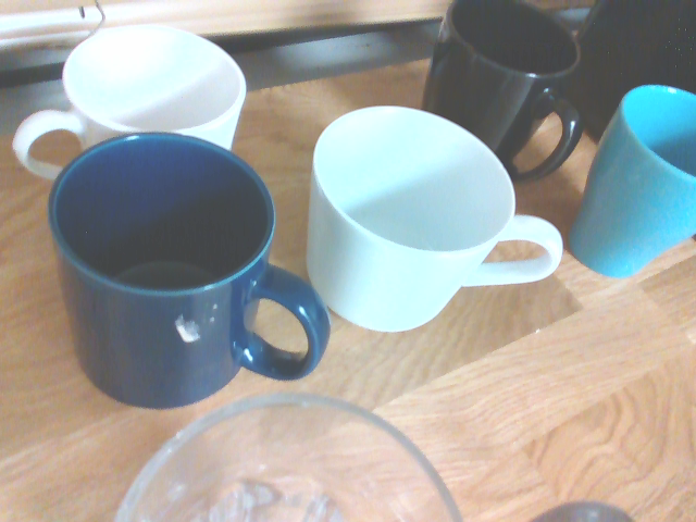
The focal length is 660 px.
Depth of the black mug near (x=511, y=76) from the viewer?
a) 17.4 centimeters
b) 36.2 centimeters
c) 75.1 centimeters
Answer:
b) 36.2 centimeters
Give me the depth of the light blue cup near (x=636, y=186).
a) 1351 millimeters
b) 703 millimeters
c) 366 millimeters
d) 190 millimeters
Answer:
c) 366 millimeters
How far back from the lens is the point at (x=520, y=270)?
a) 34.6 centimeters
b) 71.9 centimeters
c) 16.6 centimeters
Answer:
a) 34.6 centimeters
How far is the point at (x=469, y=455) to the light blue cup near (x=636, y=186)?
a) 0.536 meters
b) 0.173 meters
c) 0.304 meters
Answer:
b) 0.173 meters
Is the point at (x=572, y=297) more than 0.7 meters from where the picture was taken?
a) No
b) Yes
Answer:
a) No
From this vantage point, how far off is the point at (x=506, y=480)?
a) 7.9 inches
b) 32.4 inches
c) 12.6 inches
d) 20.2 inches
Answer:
c) 12.6 inches
